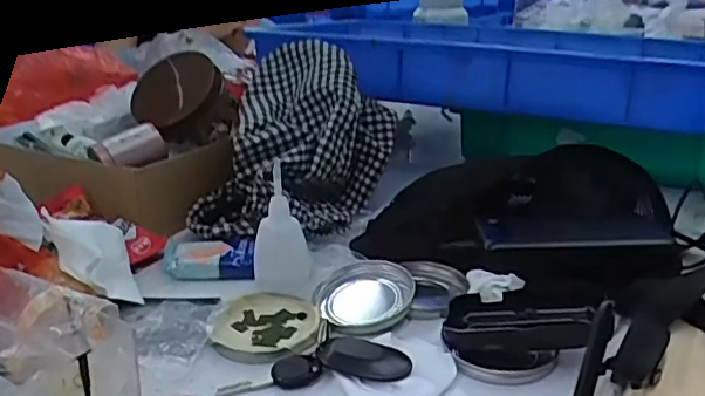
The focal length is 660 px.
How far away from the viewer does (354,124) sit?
0.663 m

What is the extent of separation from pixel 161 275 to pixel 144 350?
0.107 metres

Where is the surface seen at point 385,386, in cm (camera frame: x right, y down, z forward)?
(2.1, 11.9, 41.7)

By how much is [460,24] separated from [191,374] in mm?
795

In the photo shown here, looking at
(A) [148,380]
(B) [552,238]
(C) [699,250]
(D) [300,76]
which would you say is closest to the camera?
(A) [148,380]

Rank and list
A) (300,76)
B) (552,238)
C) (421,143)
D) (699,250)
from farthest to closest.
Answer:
1. (421,143)
2. (300,76)
3. (699,250)
4. (552,238)

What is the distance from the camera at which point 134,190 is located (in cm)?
60.4

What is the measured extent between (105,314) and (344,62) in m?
0.398

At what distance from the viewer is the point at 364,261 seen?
1.803 ft

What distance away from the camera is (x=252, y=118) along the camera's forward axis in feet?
2.147

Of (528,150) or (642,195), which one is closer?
(642,195)

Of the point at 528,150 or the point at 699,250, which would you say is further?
the point at 528,150

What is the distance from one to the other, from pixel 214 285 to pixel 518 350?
10.06 inches

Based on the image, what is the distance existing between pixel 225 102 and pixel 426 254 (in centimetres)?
29.6

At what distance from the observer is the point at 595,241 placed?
20.27 inches

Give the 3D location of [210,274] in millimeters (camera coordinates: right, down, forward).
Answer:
(-121, 65, 560)

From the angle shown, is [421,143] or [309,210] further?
[421,143]

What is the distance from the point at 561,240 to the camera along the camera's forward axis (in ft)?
1.680

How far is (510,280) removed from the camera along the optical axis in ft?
1.649

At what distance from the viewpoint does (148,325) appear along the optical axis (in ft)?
1.568

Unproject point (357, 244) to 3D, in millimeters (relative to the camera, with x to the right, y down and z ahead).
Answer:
(5, 41, 583)

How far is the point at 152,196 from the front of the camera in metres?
0.606

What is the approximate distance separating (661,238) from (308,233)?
0.296 meters
